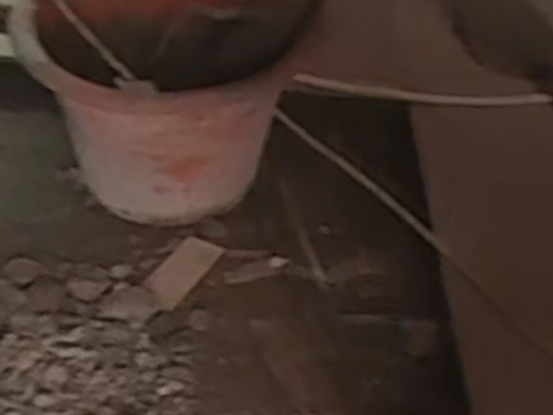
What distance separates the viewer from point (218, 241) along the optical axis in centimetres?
80.7

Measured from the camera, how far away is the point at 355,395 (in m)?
0.698

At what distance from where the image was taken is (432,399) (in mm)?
708

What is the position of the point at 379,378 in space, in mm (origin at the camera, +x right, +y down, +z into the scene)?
(75, 124, 715)

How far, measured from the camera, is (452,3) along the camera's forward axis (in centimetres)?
139.9

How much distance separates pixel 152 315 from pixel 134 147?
131 millimetres

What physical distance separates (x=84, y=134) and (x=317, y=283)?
223 mm

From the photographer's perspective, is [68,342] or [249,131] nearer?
[68,342]

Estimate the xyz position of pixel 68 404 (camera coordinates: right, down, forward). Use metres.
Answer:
(-0.142, 0.134, 0.657)

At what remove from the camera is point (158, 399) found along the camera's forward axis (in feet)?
2.223

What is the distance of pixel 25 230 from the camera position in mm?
803

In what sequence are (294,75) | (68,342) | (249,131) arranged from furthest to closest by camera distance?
(294,75)
(249,131)
(68,342)

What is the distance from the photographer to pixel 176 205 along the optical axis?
2.653 feet

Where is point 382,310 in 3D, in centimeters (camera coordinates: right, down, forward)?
(8.3, 8.1, 77.4)

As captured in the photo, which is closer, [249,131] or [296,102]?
[249,131]

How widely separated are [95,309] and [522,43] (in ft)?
2.997

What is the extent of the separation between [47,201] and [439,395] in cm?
36.5

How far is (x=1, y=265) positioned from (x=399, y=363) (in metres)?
0.320

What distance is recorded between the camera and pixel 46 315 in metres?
0.721

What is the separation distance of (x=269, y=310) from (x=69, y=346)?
0.158m

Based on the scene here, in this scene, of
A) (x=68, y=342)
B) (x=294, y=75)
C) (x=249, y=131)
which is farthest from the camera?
(x=294, y=75)

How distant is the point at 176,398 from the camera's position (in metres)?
0.679
